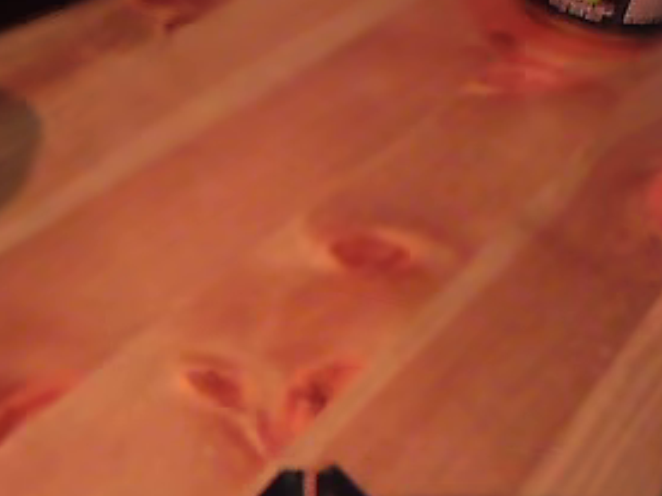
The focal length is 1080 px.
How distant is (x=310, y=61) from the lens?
379mm

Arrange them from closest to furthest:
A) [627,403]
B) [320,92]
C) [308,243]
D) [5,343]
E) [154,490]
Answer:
[154,490]
[5,343]
[627,403]
[308,243]
[320,92]

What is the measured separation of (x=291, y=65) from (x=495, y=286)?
0.119m

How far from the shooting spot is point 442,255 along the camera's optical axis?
30.7 centimetres

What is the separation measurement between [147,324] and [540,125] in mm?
168

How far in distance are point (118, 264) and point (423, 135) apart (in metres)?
0.121

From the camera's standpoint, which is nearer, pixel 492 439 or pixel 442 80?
pixel 492 439

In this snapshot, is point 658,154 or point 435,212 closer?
point 435,212

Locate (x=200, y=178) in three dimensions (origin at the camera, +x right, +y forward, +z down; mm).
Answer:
(-38, 314, -20)

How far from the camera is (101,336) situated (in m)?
0.259

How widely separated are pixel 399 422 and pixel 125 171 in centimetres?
11.4

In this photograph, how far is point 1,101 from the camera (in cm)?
32.7

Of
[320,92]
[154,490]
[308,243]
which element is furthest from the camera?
[320,92]

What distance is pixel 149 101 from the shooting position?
341 mm

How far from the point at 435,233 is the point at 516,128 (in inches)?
2.80

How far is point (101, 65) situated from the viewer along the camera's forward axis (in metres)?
0.353

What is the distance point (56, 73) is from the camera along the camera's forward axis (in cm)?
34.4

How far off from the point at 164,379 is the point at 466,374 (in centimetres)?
7.5

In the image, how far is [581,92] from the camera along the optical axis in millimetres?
394

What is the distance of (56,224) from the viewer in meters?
0.288

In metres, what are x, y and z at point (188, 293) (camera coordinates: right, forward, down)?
(-0.037, 0.276, 0.012)

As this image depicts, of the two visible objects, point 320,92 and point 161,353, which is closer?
point 161,353

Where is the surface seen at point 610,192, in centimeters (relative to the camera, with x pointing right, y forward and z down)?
(8.7, 34.6, -1.7)
